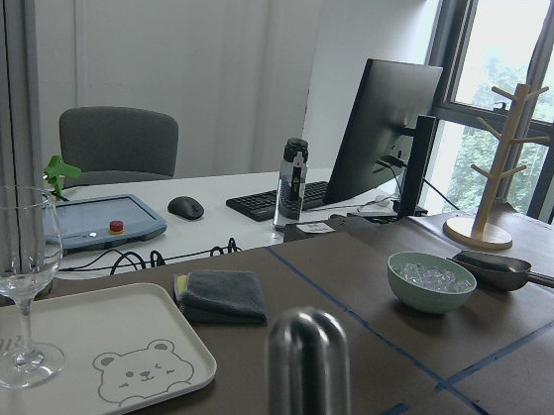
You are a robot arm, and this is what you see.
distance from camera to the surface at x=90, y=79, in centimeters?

236.4 cm or so.

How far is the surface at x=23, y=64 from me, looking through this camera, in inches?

The depth is 19.7 in.

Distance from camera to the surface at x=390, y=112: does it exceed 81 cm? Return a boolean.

True

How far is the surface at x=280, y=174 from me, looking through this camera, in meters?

The camera is 1.144 m from the surface at x=280, y=174.

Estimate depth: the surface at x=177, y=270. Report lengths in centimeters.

Approximately 72.7 cm.

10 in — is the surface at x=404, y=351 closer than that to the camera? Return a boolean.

False

